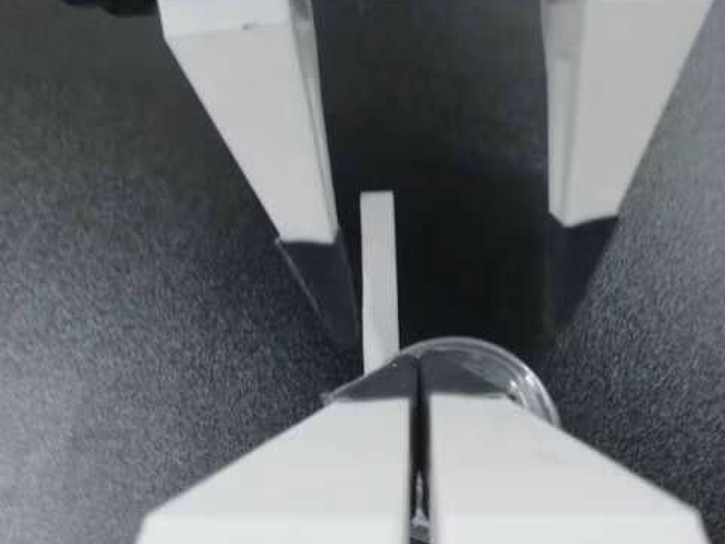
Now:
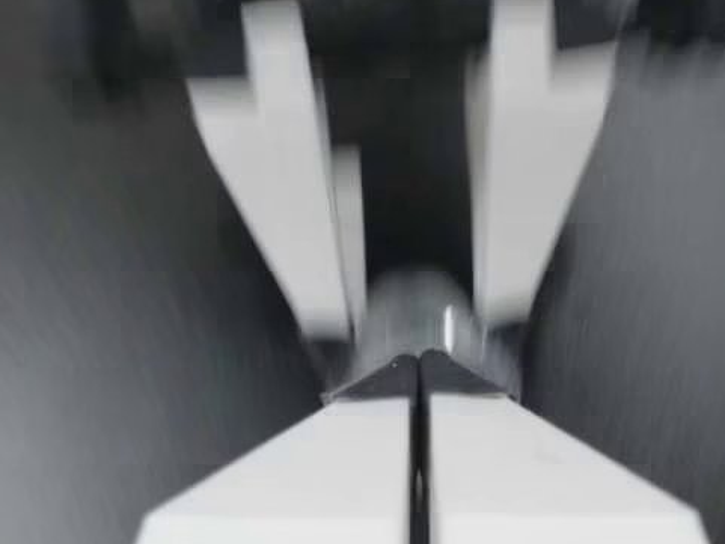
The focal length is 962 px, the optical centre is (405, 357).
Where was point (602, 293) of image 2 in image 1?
[655, 300]
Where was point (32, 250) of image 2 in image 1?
[28, 253]
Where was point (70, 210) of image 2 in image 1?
[69, 207]
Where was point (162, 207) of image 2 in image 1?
[169, 203]
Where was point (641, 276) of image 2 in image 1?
[699, 281]
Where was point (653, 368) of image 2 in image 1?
[712, 385]
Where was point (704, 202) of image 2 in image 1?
out of view
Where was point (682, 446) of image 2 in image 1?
out of view
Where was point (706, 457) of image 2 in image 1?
out of view
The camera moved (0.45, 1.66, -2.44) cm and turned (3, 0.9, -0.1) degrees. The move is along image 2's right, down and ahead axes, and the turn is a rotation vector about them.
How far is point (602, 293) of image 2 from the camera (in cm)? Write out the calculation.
Match in image 1: (655, 300)
Lens distortion: small
Corrected for the turn = (655, 300) rotated by (-3, -0.9, 0.1) degrees = (639, 351)
Shift in y = 351 - 293 = 58 px
Pixels from centre = 351 - 357 = -6 px
Depth = (focal length * move down - pixels from centre * move ahead) / shift = (962 * 1.66 - (-6) * (-2.44)) / 58 = (1596.92 - 14.64) / 58 = 1582.28 / 58 = 27.3 cm
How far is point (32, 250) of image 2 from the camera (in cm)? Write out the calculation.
Match in image 1: (28, 253)
Lens distortion: small
Corrected for the turn = (28, 253) rotated by (-3, -0.9, 0.1) degrees = (12, 303)
Shift in y = 303 - 250 = 53 px
Pixels from centre = 303 - 357 = -54 px
Depth = (focal length * move down - pixels from centre * move ahead) / shift = (962 * 1.66 - (-54) * (-2.44)) / 53 = (1596.92 - 131.76) / 53 = 1465.16 / 53 = 27.6 cm
